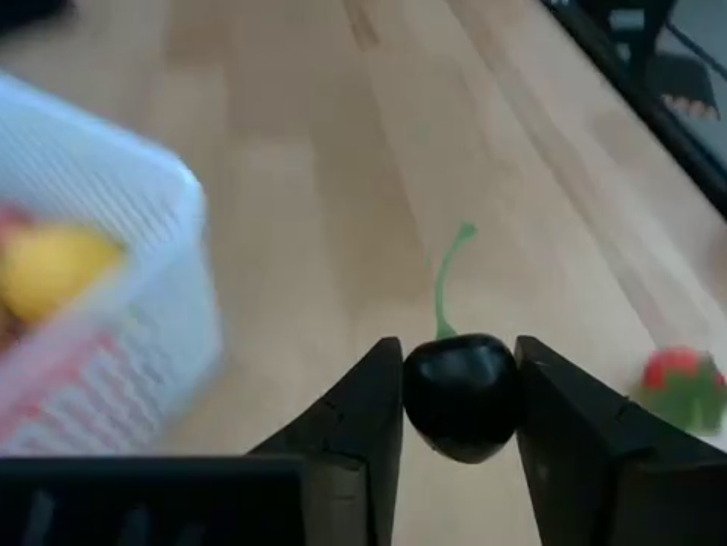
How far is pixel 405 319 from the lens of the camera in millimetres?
221

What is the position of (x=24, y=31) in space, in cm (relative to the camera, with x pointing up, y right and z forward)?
(17.0, -23.6, 36.7)

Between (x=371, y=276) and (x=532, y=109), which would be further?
(x=532, y=109)

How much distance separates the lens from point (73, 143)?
172 millimetres

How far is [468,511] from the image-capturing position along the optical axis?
16.9 centimetres

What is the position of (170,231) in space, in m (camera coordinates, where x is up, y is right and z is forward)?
(0.011, -0.052, 0.139)

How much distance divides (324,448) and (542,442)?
0.122ft

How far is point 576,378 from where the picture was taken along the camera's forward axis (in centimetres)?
8.1

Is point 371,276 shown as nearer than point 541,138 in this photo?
Yes

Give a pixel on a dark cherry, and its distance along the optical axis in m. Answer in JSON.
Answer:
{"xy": [461, 398], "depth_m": 0.082}

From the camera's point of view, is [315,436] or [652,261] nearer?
[315,436]

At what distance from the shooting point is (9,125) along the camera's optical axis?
0.19m

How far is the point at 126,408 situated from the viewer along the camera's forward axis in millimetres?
159

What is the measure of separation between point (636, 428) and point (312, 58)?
36.0 centimetres

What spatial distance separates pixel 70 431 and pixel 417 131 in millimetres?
247

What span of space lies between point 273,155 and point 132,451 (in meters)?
0.18

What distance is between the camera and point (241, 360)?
0.679ft

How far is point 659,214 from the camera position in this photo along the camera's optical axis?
0.27m
